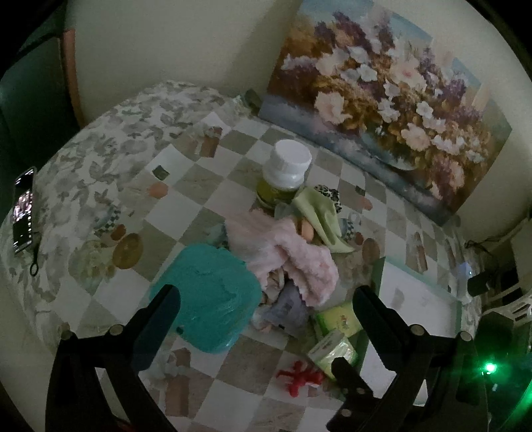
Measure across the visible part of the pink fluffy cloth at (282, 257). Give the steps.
True span ≈ 17.7 cm
Opposite edges: (232, 217), (329, 296)
Span in pixels = √((329 - 232)² + (296 - 217)²) = 125 px
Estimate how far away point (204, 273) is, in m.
0.171
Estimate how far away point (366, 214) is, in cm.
37.5
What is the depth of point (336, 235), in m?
0.273
